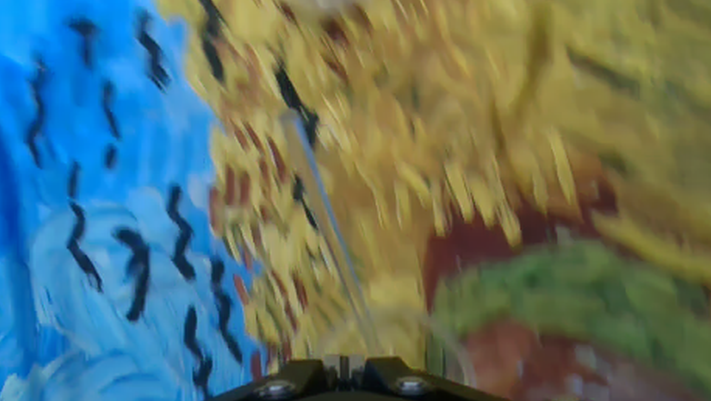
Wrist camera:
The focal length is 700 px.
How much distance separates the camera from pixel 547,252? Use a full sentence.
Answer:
The camera sees pixel 547,252 at a depth of 49.9cm.
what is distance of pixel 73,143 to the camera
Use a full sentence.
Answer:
Pixel 73,143 sits 52.9cm from the camera.
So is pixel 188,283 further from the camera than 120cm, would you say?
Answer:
No.
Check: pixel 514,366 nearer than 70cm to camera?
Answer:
Yes.
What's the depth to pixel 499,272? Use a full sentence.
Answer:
Pixel 499,272 appears at a camera distance of 50.0cm.
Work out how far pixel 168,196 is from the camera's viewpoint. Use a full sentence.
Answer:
Measured from the camera, pixel 168,196 is 52.0cm away.
